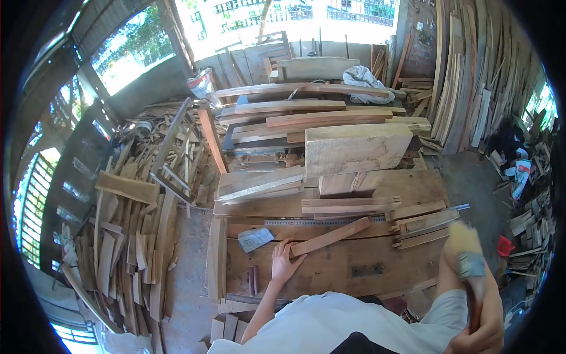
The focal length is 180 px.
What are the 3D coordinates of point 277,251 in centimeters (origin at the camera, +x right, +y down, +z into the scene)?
(-3.4, 24.3, 54.6)

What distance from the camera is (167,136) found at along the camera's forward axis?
3.672ft

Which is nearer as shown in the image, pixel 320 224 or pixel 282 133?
pixel 320 224

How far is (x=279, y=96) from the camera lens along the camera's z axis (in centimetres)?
103.9

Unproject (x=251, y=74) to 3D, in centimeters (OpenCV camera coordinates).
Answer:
(-50.5, -138.8, 218.7)

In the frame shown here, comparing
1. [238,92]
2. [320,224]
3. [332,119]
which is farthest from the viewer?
[238,92]

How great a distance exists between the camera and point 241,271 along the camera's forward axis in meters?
0.542

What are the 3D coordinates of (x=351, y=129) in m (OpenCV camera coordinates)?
(0.137, -0.098, 0.365)

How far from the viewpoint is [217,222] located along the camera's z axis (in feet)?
1.896

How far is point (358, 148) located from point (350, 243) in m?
0.350

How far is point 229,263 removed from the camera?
0.562m

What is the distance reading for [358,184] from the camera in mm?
520

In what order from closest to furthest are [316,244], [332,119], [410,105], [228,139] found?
[316,244], [332,119], [228,139], [410,105]

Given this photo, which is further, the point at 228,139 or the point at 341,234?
the point at 228,139

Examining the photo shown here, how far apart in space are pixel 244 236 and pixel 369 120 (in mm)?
791

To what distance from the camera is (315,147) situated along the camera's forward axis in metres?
0.377

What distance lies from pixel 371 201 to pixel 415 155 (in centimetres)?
58.9

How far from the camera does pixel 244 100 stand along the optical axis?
3.656 ft

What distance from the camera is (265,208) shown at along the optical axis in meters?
0.671

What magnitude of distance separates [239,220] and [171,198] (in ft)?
5.135

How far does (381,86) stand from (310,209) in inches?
38.26

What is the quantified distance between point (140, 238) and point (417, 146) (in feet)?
8.218

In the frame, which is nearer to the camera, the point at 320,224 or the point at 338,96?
the point at 320,224
